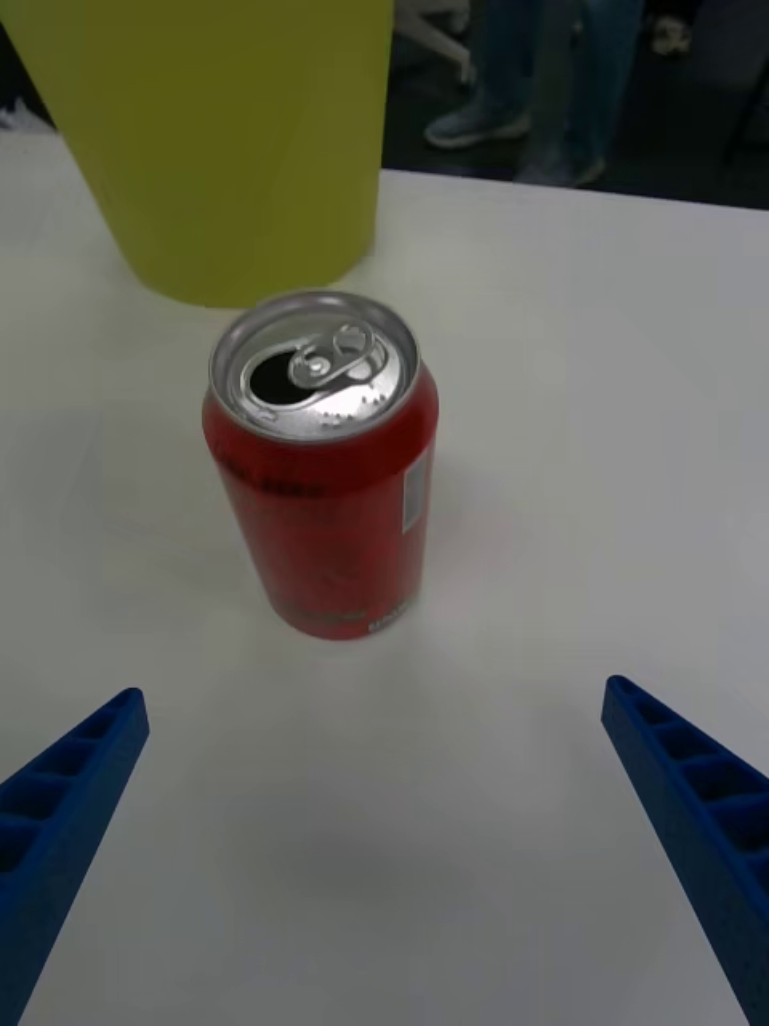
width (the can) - 6.0 cm
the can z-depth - 14.8 cm
